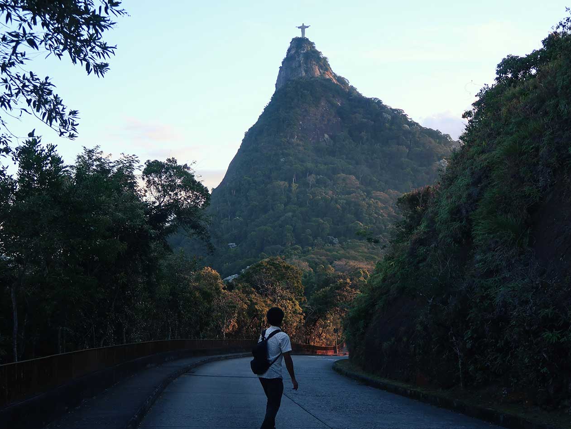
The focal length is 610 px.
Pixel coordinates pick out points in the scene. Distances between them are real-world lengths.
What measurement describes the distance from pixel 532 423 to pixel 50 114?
8.16 meters

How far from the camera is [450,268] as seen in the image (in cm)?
1530

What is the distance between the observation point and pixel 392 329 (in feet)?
63.0

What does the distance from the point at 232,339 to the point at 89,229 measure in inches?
1210

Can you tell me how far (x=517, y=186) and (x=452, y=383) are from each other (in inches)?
188

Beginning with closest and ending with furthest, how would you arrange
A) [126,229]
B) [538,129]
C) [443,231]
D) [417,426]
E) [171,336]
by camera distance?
1. [417,426]
2. [538,129]
3. [443,231]
4. [126,229]
5. [171,336]

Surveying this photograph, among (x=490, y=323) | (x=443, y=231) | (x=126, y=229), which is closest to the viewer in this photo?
(x=490, y=323)

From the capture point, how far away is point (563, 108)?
45.8 ft

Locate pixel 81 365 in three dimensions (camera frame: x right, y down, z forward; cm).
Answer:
(-438, 324, 1294)

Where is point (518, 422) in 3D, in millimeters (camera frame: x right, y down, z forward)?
(3655, 3268, 9591)

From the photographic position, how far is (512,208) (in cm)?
1358

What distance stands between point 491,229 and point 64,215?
1084 centimetres

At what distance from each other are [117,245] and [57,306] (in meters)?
2.84

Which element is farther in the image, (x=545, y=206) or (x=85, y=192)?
(x=85, y=192)

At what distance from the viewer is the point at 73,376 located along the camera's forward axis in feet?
39.9

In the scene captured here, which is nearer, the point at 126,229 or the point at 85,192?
the point at 85,192

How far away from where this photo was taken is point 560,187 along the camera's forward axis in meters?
13.1

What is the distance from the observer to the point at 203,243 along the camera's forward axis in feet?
95.8

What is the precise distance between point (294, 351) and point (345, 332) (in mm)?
31954

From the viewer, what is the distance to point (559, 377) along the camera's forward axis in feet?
32.0

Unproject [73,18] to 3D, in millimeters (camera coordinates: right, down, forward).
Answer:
(-2491, -2292, 7078)

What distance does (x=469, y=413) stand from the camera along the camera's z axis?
37.5 feet

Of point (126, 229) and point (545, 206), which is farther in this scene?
point (126, 229)
